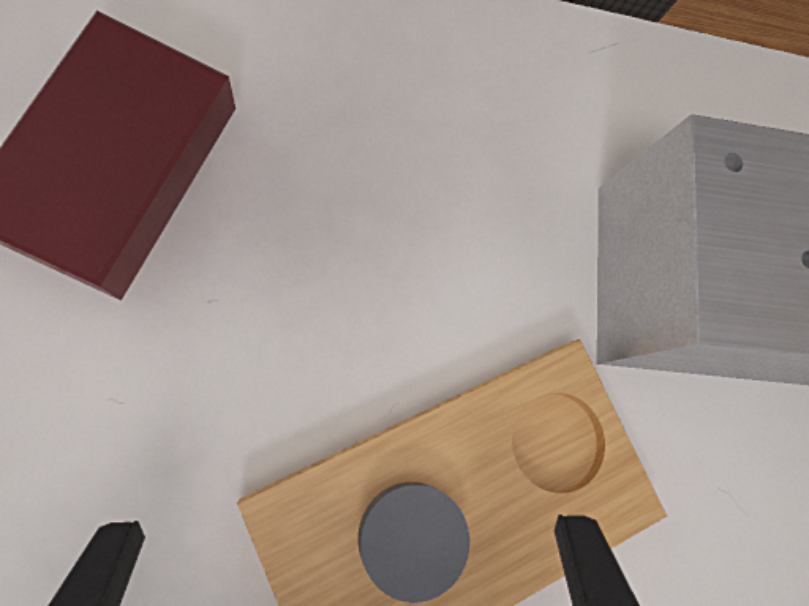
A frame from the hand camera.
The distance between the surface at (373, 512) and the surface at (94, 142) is 141 mm.
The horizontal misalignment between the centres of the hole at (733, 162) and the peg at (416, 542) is 143 mm.
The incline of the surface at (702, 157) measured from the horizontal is 2 degrees.
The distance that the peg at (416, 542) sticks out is 10 mm.
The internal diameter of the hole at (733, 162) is 6 mm.
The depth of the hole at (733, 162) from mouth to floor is 3 mm.
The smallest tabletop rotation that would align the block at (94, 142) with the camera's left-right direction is 66 degrees.
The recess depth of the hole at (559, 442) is 6 mm.
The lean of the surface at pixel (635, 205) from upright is 0 degrees.
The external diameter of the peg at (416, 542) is 33 mm.
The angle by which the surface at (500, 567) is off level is 0 degrees.
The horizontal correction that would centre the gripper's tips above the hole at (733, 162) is 149 mm.
